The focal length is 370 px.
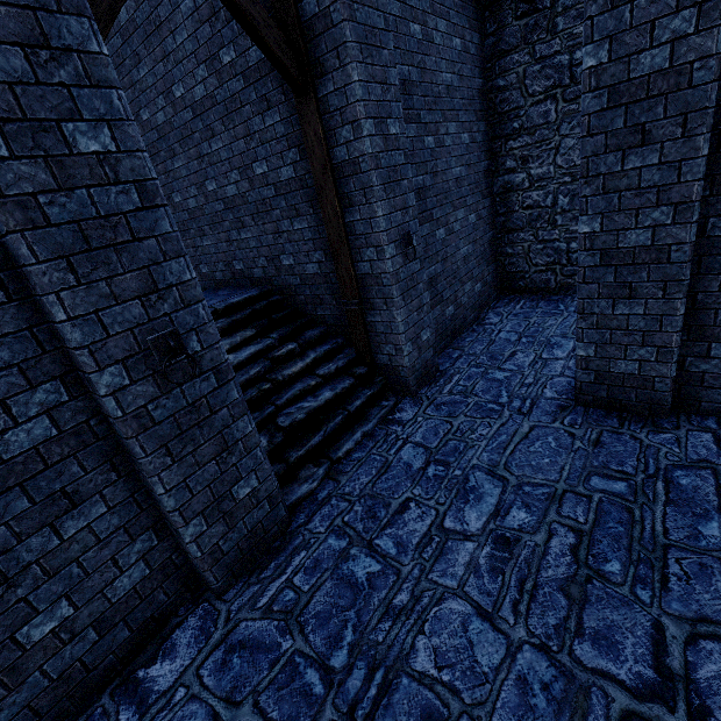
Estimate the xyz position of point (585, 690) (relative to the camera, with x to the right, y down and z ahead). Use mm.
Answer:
(1453, 2126, 2400)

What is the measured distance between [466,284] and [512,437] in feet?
13.7

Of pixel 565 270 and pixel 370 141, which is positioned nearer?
pixel 370 141

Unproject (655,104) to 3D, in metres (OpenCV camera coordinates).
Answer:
(2.64, -2.29, 3.29)

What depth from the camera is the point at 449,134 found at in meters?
6.71

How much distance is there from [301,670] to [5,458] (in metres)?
2.59

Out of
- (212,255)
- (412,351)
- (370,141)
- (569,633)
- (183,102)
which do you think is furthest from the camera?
(212,255)

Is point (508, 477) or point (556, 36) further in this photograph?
point (556, 36)

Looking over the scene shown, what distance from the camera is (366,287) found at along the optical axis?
219 inches

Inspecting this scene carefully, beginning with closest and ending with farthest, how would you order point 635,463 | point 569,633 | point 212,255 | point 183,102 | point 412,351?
1. point 569,633
2. point 635,463
3. point 412,351
4. point 183,102
5. point 212,255

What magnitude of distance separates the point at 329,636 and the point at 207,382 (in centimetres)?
232

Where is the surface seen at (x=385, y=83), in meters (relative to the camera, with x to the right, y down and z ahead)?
(0.32, -3.51, 4.68)

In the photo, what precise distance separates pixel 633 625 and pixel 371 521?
89.3 inches

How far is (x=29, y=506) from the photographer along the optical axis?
8.56 feet

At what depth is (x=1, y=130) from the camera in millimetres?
2105

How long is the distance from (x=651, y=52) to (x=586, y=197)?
1183 mm

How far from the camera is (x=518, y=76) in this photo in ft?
24.2

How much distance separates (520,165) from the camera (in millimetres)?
8055

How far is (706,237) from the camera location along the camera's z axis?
3624 mm

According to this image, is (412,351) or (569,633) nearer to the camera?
(569,633)

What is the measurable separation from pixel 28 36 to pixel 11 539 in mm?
3131

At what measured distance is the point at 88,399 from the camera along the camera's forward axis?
2815 mm

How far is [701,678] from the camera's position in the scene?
2.33 metres
